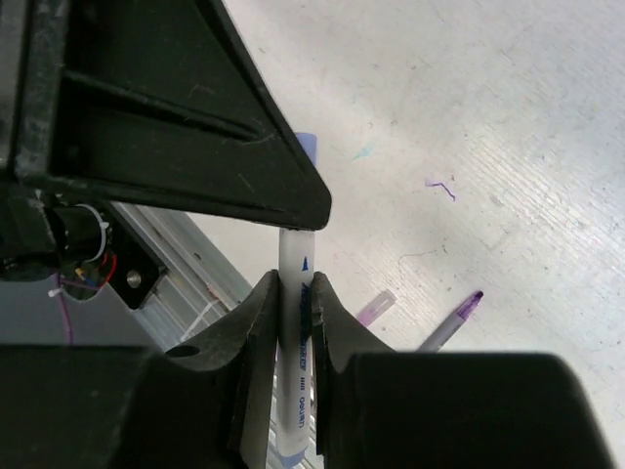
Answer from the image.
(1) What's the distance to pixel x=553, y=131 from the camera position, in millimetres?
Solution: Pixel x=553, y=131 sits about 276 millimetres away.
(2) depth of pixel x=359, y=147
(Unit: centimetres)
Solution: Looks like 32.8 centimetres.
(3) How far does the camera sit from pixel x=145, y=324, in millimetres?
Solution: The depth is 439 millimetres.
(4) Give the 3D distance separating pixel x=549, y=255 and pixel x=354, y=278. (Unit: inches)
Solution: Around 6.0 inches.
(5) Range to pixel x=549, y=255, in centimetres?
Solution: I'd say 28.4 centimetres.
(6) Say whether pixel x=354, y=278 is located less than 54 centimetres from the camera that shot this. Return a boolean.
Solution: true
